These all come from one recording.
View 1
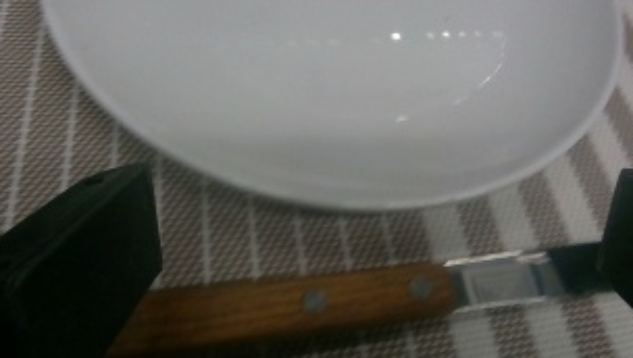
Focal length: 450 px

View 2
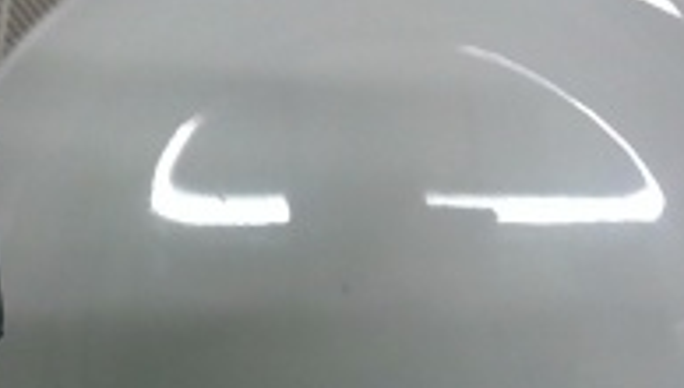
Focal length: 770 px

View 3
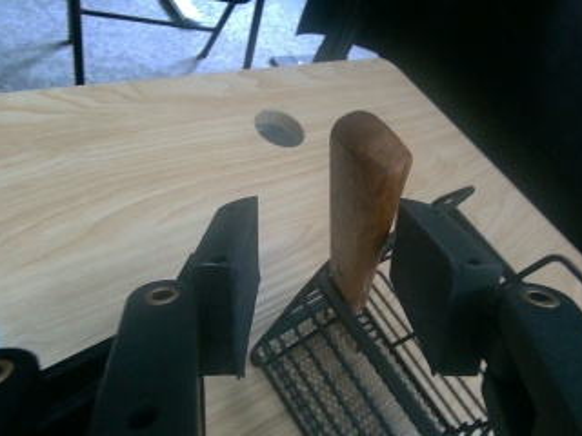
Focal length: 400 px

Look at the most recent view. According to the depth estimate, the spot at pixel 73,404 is 0.061 m from the camera.
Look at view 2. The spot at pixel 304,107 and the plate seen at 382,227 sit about 0.032 m from each other.
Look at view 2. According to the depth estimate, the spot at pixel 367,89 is 0.177 m from the camera.
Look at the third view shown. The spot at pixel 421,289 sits 0.088 m from the camera.
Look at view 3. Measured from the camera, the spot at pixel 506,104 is 1.176 m away.
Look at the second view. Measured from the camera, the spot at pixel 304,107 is 0.172 m away.
